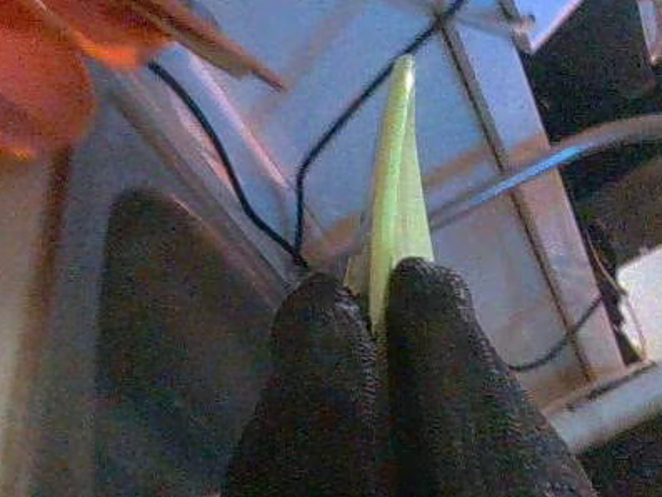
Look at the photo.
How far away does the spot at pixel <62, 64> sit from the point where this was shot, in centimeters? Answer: 29.1 cm.
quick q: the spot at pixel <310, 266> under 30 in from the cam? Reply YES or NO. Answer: YES.
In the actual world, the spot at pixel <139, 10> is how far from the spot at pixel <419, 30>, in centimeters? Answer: 27.4 cm.
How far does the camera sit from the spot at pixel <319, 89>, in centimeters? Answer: 49.7 cm.
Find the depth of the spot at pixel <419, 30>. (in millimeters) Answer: 487 mm.
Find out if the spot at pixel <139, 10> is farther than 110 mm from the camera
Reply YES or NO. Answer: YES.
